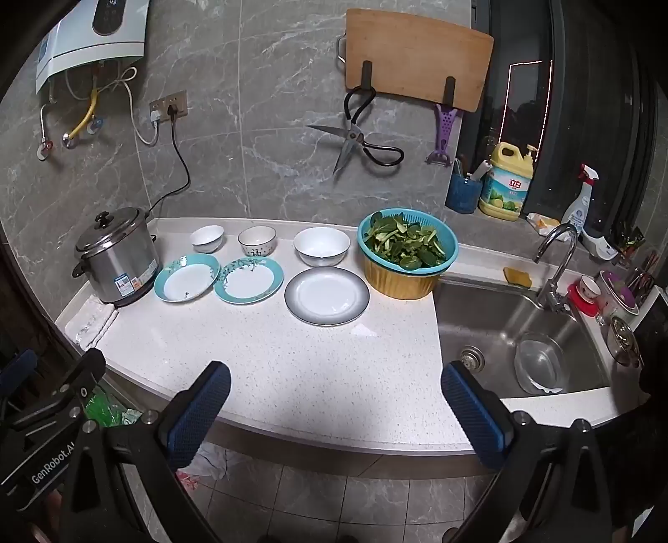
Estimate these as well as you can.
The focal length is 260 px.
The spot at (370,75) is at a depth of 17.7 in.
Relative to the camera, the spot at (400,165) is deeper than the spot at (244,351) by 4.8 in.
The range from the camera to the spot at (430,354) is 21.1 in.
In camera coordinates, the spot at (353,156) has a depth of 25.2 in.
Looking through the camera, the spot at (446,112) is about 19.4 in away.
The spot at (424,166) lies at roughly 24.7 in from the camera.
